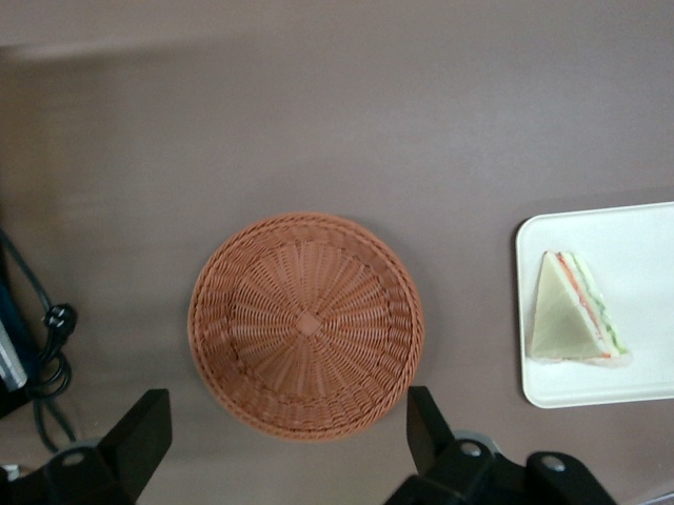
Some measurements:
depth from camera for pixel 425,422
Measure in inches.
Roughly 5 inches.
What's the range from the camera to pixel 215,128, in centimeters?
Roughly 53 centimeters.
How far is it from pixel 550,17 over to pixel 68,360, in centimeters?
Roughly 79 centimeters.
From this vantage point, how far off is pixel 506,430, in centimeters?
Roughly 57 centimeters.
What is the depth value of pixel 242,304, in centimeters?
Roughly 55 centimeters.
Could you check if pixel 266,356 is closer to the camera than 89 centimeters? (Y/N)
Y.
